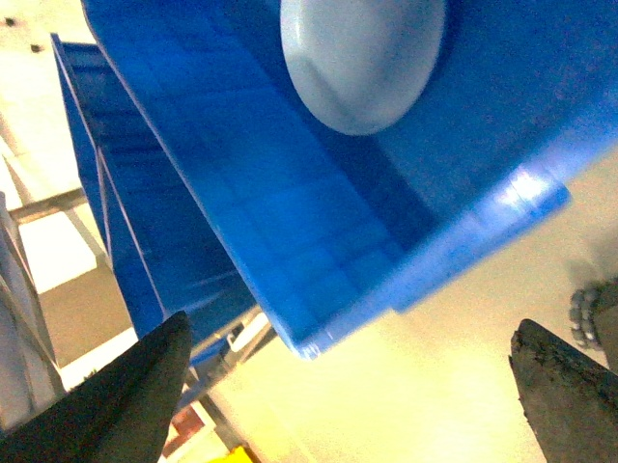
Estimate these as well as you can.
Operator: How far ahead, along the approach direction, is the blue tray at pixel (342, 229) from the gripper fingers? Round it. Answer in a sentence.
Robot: For the fingertips to be even with the blue tray at pixel (342, 229), the arm must advance 25 cm.
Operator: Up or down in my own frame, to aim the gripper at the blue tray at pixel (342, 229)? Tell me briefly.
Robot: It's down in the gripper's frame.
